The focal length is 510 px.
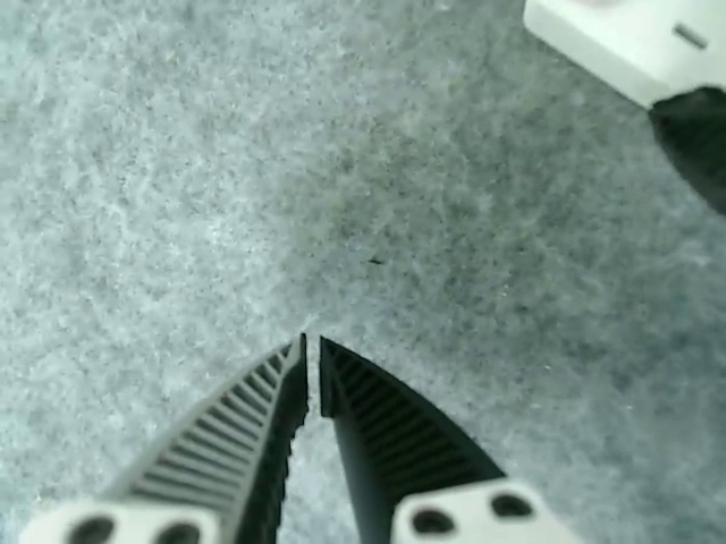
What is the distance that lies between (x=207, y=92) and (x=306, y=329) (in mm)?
72

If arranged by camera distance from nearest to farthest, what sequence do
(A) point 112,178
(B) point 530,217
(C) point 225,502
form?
(C) point 225,502 < (B) point 530,217 < (A) point 112,178

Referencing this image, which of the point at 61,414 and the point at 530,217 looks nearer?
the point at 530,217

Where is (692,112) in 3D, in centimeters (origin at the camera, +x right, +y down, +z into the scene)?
(5.7, -2.7, 8.8)

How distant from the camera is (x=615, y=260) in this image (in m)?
0.122

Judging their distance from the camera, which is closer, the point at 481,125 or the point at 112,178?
the point at 481,125

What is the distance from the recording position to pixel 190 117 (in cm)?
14.5

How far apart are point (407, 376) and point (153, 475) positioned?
2.84 inches

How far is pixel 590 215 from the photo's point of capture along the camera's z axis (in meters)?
0.122

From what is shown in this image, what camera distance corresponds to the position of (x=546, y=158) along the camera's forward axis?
123 millimetres

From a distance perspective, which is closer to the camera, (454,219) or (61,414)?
(454,219)

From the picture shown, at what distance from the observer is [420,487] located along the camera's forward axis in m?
0.082

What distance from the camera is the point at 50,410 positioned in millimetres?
169

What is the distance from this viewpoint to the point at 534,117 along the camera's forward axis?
12.3cm

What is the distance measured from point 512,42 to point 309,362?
0.097m

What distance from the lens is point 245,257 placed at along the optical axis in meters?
0.146

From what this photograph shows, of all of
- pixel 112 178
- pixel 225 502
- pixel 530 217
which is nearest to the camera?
pixel 225 502

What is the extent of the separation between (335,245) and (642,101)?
80 mm

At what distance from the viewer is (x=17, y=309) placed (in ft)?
0.550

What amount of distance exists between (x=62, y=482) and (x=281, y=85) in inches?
5.81

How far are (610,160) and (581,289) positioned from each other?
3.1cm

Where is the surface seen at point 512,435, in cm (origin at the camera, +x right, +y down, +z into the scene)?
(3.9, 4.2, 13.1)

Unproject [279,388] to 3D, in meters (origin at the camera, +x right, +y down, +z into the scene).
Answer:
(-0.016, 0.023, 0.104)
